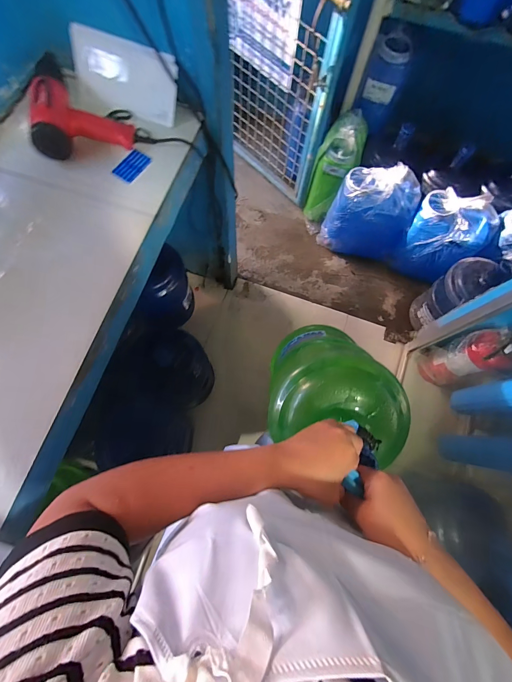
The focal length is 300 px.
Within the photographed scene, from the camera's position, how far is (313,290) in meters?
1.590

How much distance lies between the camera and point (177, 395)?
1000mm

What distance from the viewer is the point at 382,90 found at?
129.1 cm

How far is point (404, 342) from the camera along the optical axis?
146.0 centimetres

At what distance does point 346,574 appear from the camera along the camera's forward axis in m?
0.225

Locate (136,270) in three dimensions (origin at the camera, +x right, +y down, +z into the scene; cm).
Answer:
(-24.2, -14.3, 61.6)

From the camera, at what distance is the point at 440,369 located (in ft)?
4.250

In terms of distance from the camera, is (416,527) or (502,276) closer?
(416,527)

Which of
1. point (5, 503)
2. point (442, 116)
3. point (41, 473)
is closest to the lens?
point (5, 503)

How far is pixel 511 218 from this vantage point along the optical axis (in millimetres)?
1233

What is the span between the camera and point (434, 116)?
159.2cm

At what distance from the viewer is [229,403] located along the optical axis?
1.501m

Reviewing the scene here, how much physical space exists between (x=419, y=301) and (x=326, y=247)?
21.55 inches

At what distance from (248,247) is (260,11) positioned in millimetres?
880

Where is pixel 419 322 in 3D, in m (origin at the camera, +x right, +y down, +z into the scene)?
(0.790, -0.090, 1.470)

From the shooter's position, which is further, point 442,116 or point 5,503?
point 442,116

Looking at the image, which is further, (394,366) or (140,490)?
(394,366)

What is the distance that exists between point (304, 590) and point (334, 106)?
1.806 m

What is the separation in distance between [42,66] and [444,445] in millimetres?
1888

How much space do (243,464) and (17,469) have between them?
0.404 m

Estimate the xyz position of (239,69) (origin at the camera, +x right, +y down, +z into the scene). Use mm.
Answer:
(-74, -1203, 1343)

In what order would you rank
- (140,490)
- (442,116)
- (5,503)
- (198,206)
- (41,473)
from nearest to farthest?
1. (140,490)
2. (5,503)
3. (41,473)
4. (198,206)
5. (442,116)

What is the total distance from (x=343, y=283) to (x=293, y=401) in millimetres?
1194
